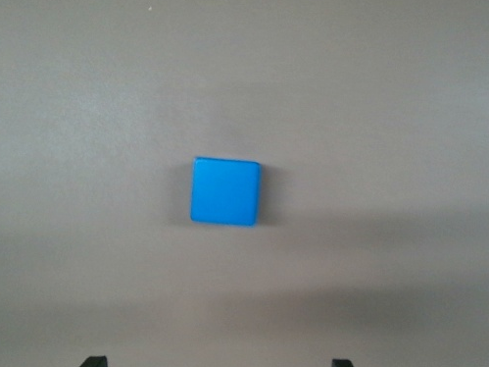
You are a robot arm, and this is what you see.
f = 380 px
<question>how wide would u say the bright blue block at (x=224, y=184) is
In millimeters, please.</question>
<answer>49</answer>
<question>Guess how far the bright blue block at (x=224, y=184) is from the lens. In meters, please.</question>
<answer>0.280</answer>
